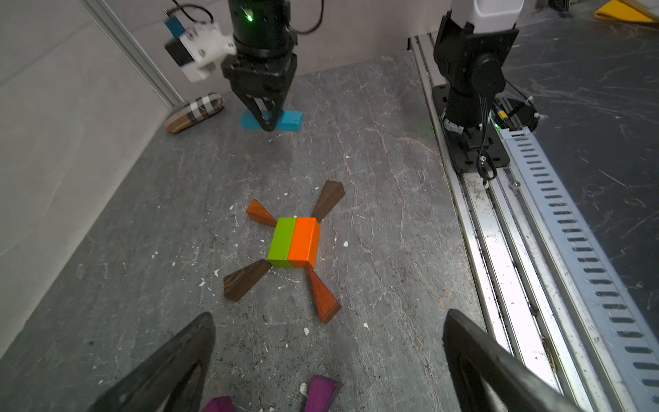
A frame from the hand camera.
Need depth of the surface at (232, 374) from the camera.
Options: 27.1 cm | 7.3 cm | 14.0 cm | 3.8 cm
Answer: 27.1 cm
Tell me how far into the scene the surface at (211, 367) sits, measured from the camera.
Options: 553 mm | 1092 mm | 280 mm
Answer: 280 mm
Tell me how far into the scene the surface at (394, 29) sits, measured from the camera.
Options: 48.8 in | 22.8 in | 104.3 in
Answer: 22.8 in
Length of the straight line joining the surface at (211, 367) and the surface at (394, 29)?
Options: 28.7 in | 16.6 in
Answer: 28.7 in
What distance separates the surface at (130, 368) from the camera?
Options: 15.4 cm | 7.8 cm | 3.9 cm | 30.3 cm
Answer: 30.3 cm
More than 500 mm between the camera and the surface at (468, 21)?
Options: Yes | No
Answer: No
